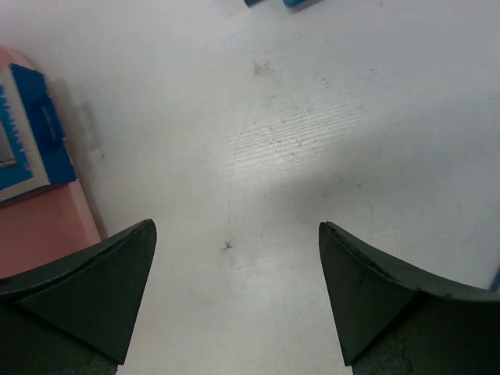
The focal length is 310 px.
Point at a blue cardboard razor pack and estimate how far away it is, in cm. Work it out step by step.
Position in the image: (35, 162)
Edges: (38, 72), (38, 191)
Apparent size = 191 - 72 = 119 px
Real size ≈ 11.7 cm
Depth = focal length · real size / apparent size = 310 · 11.7 / 119 = 30.5 cm
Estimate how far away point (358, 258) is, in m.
0.10
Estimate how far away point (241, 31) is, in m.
0.28
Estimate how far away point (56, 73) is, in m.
0.34
